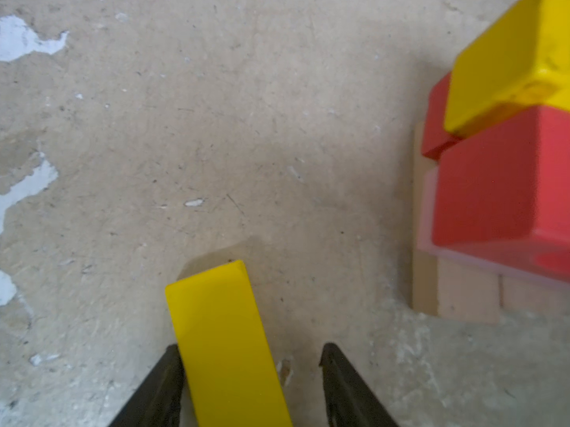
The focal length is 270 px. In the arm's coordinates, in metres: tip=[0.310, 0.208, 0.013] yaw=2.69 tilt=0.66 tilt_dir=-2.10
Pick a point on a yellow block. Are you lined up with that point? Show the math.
Yellow block: pixel (233, 378)
Where the gripper would land if lowered vertically: (248, 361)
Gap right in the image ≈ -0.006 m
Gap up in the image ≈ -0.002 m
Image right, in the arm's axes = (cos(yaw), sin(yaw)) = (cos(2.69), sin(2.69)) = (-0.900, 0.436)
Image up, in the arm's axes = (-sin(yaw), cos(yaw)) = (-0.436, -0.900)
Move = gap right × image right + gap up × image up = -0.006 × (-0.900, 0.436) + (-0.002) × (-0.436, -0.900) = (0.006, -0.001) m
New position = tip + move = (0.310, 0.208) + (0.006, -0.001) = (0.316, 0.207) m
Distance to move = √(0.006² + (-0.001)²) = 0.006 m
Lined up (within 0.02 m)? 0.006 < 0.02, so yes
